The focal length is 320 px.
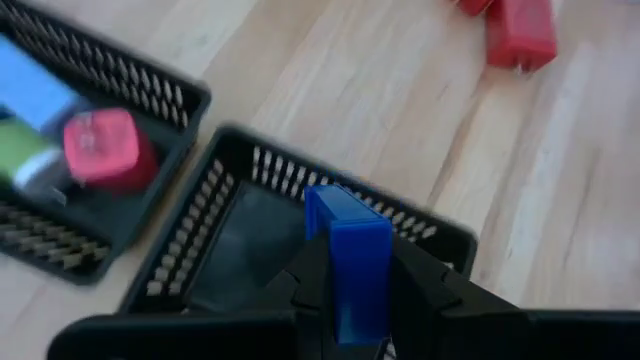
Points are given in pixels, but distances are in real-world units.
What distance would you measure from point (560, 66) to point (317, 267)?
0.333 m

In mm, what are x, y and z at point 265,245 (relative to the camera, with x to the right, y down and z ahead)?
(-38, 41, 213)

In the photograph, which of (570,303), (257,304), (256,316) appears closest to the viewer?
(256,316)

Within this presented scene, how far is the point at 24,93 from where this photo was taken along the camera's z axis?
0.167 m

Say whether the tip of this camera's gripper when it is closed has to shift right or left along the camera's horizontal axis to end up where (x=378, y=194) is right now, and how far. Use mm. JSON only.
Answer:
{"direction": "right", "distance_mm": 22}

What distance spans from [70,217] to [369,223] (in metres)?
0.202

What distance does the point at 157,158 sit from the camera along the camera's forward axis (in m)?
0.213

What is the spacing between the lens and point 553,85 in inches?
11.31

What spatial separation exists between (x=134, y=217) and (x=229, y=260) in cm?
6.6

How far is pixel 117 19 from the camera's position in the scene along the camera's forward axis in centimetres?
23.1

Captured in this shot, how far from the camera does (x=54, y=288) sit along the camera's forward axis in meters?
0.188

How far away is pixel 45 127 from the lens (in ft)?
0.549

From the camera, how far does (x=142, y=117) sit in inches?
8.60

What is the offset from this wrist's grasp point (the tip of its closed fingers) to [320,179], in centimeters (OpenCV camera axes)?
(-1.1, -2.1, 8.2)

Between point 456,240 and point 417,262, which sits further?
point 456,240

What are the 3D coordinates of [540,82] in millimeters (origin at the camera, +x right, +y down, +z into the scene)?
(194, -90, 285)

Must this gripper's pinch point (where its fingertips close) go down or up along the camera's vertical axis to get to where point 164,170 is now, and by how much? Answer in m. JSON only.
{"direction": "up", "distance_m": 0.026}

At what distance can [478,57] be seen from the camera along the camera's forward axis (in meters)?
0.279

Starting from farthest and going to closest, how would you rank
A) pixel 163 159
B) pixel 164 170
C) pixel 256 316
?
pixel 163 159 > pixel 164 170 > pixel 256 316

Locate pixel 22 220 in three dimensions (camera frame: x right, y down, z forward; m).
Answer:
(-0.161, 0.020, 0.172)

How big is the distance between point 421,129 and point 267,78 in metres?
0.125

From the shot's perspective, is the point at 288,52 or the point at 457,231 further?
the point at 288,52

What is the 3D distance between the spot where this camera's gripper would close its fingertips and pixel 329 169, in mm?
78

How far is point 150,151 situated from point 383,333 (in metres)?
0.178

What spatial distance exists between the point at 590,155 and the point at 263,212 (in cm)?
28.1

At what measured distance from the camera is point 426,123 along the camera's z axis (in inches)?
10.08

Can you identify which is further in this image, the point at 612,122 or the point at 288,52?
the point at 612,122
